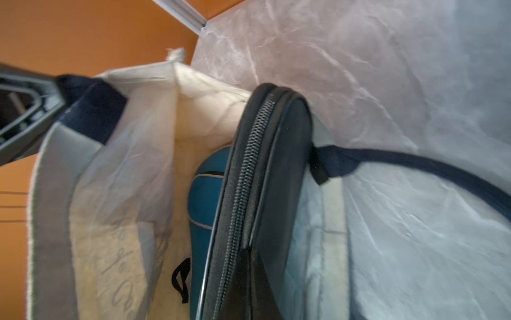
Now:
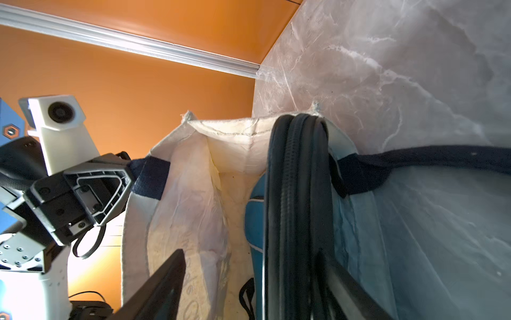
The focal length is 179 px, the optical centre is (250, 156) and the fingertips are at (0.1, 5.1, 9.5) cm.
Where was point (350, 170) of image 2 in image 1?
[326, 158]
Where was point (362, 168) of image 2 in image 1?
[337, 158]
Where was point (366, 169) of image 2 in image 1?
[340, 159]
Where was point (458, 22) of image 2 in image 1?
[418, 75]
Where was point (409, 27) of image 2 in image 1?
[386, 63]
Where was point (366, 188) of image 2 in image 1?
[337, 175]
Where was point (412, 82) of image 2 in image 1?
[379, 104]
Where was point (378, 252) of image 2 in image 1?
[341, 222]
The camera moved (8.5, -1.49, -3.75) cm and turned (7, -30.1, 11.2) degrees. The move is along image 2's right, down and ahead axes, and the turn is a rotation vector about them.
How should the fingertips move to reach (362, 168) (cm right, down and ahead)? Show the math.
In image 1: (337, 158)
Lens distortion: small
Corrected for the turn = (337, 158) rotated by (-7, 30.1, -11.2) degrees = (516, 148)
Parallax in x = 516 - 362 = 154 px
Pixels from centre = 516 - 250 = 266 px
Depth = (focal length × move right - pixels from centre × move ahead) / parallax = (179 × 8.5 - 266 × (-3.75)) / 154 = (1521.5 - (-997.5)) / 154 = 2519 / 154 = 16.4 cm
Right of the camera = (x - centre x) × depth / focal length = (362 - 250) × 16.4 / 179 = 10.3 cm
Down from the camera = (y - centre y) × depth / focal length = (168 - 156) × 16.4 / 179 = 1.1 cm
Offset = (right, down, depth) - fingertips = (10.3, 1.1, 16.4) - (0.1, 5.1, 9.5) = (10.2, -4.0, 6.9) cm
Between the fingers? no
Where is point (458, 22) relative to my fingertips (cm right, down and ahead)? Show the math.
In image 1: (418, 75)
Lens distortion: small
Corrected for the turn = (418, 75) rotated by (-7, 30.1, -11.2) degrees = (712, -61)
Parallax in x = 712 - 458 = 254 px
Pixels from centre = 712 - 250 = 462 px
Depth = (focal length × move right - pixels from centre × move ahead) / parallax = (179 × 8.5 - 462 × (-3.75)) / 254 = (1521.5 - (-1732.5)) / 254 = 3254 / 254 = 12.8 cm
Right of the camera ≈ 14.9 cm
Down from the camera ≈ -8.9 cm
Offset = (right, down, depth) - fingertips = (14.9, -8.9, 12.8) - (0.1, 5.1, 9.5) = (14.8, -14.0, 3.3) cm
Between the fingers? no
